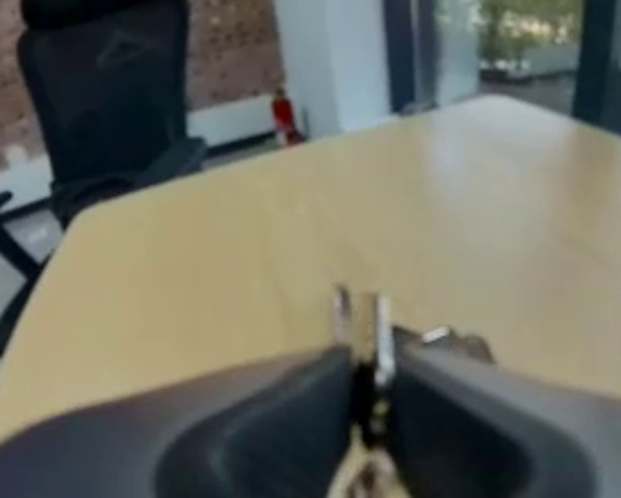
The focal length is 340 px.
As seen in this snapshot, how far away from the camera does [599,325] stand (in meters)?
0.156

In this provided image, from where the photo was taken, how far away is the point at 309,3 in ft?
4.271

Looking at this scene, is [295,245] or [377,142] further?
[377,142]

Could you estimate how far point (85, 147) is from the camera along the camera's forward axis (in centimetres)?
84.6

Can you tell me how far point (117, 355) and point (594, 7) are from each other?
88.5 cm

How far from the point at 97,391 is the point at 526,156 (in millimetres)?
415

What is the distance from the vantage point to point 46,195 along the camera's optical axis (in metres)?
2.348

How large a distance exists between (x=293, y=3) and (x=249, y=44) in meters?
0.718

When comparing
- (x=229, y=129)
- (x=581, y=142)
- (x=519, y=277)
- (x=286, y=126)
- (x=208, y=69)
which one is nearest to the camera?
(x=519, y=277)

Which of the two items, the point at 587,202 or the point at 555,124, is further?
the point at 555,124

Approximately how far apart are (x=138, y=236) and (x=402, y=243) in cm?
25.8

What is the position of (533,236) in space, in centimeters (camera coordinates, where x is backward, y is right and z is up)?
(-22.1, 16.1, 0.4)

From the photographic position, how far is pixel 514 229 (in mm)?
232

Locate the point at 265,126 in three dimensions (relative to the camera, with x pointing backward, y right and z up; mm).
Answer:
(-2535, -359, 925)

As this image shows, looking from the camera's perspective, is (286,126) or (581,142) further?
(286,126)

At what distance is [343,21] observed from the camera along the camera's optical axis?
1183 millimetres

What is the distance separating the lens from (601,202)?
0.738 ft

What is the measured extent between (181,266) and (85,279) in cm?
10.0

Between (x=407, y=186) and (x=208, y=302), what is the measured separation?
0.198 metres

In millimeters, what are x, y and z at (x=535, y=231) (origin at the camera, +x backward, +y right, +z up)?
(-223, 165, 7)

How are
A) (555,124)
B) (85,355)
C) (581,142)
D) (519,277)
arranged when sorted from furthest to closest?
(555,124), (581,142), (85,355), (519,277)

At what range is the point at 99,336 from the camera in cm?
24.1

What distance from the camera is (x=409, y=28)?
123.5cm
